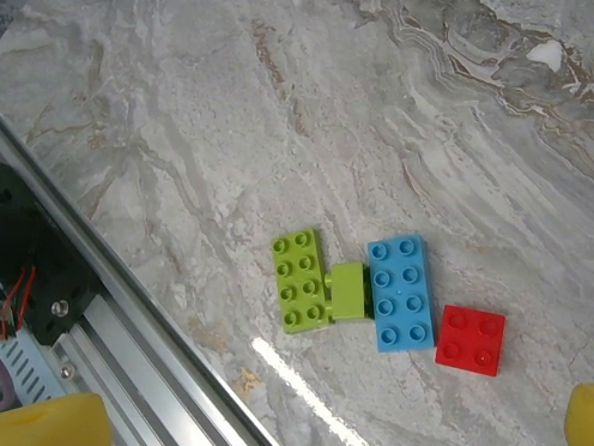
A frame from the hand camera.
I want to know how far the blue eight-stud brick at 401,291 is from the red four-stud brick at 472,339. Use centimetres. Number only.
4.6
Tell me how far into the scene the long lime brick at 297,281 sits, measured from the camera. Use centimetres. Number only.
30.0
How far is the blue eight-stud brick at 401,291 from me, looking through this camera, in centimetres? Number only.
25.9
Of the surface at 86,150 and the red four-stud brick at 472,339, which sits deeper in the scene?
surface at 86,150
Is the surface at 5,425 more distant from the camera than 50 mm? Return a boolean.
True
